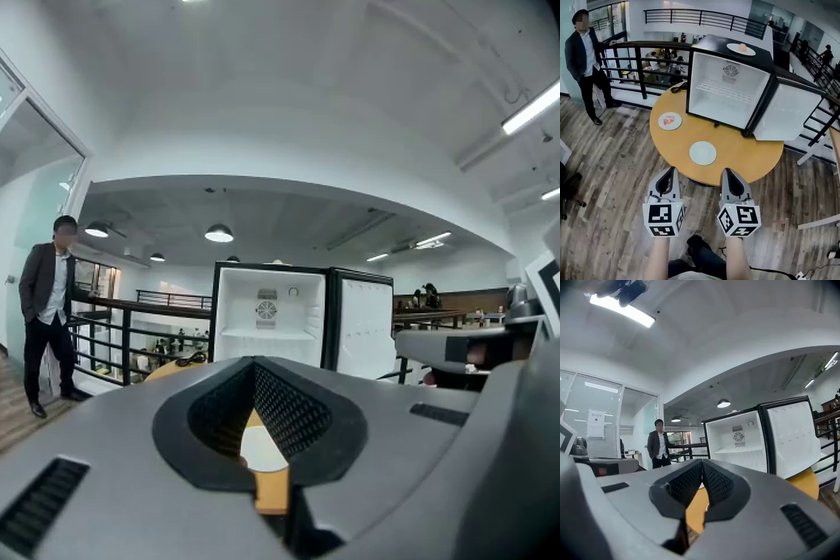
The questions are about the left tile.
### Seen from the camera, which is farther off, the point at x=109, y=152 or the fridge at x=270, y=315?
the point at x=109, y=152

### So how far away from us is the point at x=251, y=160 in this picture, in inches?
approx. 53.3 inches

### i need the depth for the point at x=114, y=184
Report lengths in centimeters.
approx. 113.4 centimeters

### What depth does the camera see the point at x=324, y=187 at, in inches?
approx. 58.1 inches

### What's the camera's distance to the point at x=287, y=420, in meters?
approx. 0.079 meters

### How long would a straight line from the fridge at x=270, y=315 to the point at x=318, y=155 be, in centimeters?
approx. 159.3 centimeters

